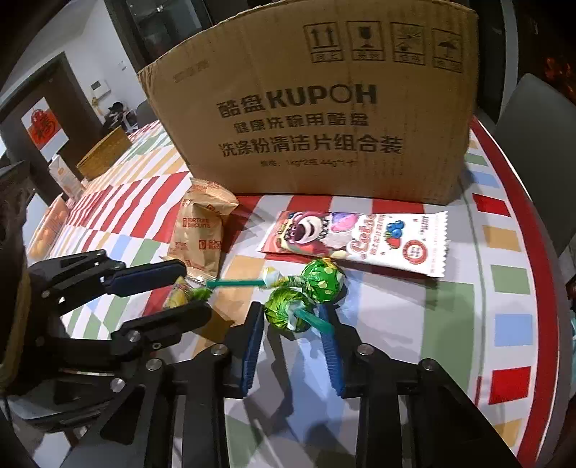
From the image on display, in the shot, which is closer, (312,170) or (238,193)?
(312,170)

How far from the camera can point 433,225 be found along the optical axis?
0.341 ft

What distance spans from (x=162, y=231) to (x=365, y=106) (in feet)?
0.728

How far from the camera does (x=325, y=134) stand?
0.127m

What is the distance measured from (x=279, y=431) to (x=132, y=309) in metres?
0.164

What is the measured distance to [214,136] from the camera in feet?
0.487

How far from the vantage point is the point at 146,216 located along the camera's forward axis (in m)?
0.240

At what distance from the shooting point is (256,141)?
14.5 centimetres

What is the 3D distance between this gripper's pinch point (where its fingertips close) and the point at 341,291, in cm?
3.1

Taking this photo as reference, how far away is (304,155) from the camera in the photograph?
147 mm

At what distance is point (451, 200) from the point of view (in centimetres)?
14.7

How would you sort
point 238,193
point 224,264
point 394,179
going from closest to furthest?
1. point 394,179
2. point 224,264
3. point 238,193

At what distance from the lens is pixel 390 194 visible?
6.10 inches

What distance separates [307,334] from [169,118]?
0.189 metres

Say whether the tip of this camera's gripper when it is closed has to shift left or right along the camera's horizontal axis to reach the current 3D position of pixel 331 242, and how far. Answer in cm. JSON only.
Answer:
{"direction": "right", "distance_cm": 2.3}

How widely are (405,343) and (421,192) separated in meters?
0.108

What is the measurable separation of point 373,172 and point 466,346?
0.131 meters

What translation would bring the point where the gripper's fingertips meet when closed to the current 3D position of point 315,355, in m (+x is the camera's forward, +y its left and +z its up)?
(-0.014, -0.013, -0.024)

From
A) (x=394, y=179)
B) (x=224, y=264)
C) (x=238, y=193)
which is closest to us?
(x=394, y=179)

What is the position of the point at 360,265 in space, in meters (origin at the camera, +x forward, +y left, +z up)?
(0.138, -0.045, -0.012)

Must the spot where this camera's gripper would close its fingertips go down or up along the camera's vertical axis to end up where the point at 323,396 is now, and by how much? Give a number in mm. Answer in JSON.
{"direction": "down", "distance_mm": 45}

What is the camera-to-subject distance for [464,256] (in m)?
0.120

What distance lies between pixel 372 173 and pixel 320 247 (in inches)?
2.61

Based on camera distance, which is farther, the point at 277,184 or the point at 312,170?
the point at 277,184

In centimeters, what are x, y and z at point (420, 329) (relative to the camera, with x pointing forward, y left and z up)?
(10.6, -7.4, -4.7)

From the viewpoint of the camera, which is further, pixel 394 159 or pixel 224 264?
pixel 224 264

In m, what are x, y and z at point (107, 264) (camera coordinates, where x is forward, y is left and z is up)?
(0.112, 0.125, -0.011)
